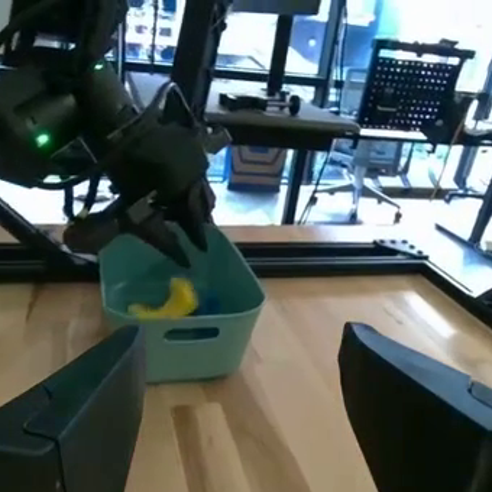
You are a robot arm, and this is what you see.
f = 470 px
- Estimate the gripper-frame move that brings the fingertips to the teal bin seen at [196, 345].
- Left 0.017 metres, down 0.152 metres, forward 0.256 metres.
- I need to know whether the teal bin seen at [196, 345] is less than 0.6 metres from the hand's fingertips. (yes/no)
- Yes.
